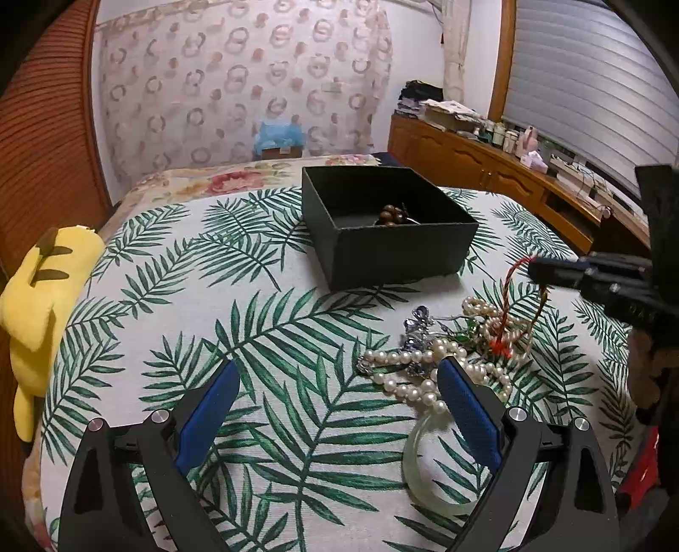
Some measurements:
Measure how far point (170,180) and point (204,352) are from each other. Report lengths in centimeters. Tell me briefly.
Just about 126.0 centimeters.

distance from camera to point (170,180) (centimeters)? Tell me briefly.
I'd say 100.2 centimeters.

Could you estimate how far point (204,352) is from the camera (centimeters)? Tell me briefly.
I'd estimate 15.4 centimeters.

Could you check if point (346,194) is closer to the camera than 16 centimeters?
No

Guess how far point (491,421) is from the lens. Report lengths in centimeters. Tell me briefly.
Approximately 6.6 centimeters.

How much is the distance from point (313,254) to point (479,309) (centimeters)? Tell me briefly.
Best guess: 15.2 centimeters.

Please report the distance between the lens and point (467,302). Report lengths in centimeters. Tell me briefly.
About 20.0 centimeters.

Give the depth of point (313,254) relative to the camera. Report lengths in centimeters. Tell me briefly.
23.5 centimeters.

